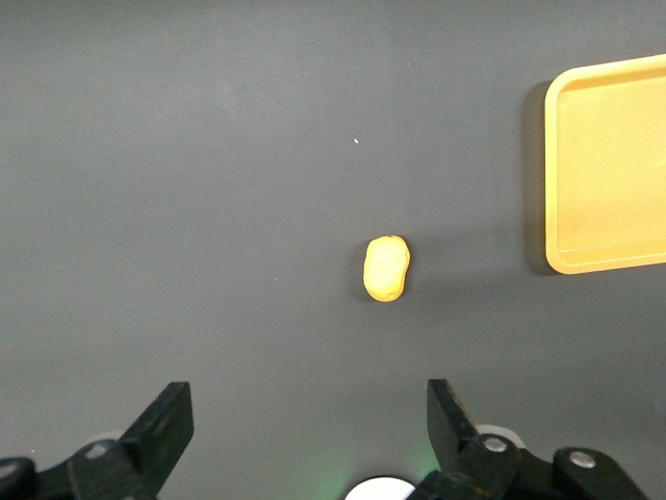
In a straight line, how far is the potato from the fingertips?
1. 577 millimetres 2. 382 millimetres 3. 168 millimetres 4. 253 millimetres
2.
